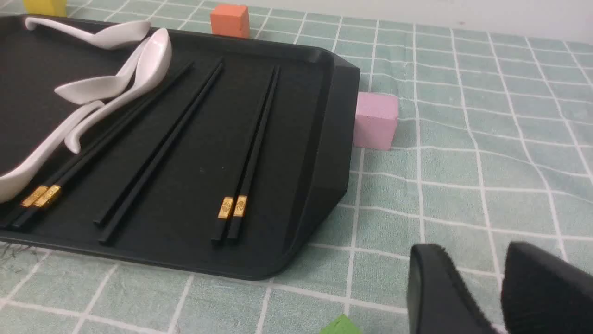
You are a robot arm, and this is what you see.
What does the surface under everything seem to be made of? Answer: It seems to be cloth with a woven check pattern.
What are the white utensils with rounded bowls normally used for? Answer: Scooping or serving food
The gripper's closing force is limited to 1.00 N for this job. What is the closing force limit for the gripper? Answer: 1.00 N
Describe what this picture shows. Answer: A black tray holding white spoons and dark sticks sits on a pale checked surface, with a few colored blocks around it and black gripper fingers at the bottom edge.
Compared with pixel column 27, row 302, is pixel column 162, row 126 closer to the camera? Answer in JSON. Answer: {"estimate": false}
